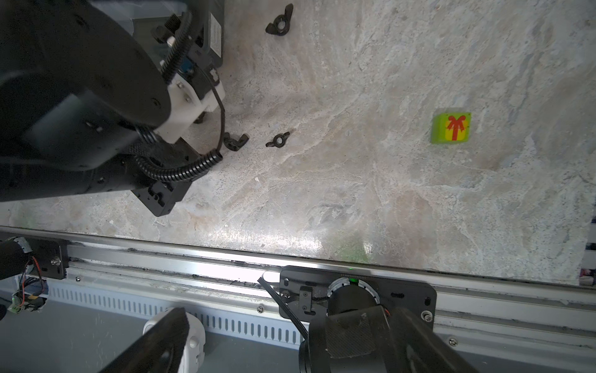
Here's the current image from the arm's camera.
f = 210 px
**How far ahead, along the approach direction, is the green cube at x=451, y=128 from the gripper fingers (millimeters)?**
174 mm

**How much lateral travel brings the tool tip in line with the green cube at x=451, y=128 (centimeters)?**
17.5 cm right

